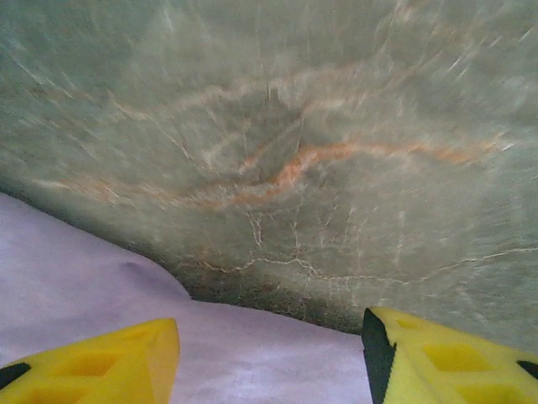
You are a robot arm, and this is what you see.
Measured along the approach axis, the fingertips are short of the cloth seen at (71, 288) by 3.5 centimetres.
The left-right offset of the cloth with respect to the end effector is 8.0 centimetres to the left.
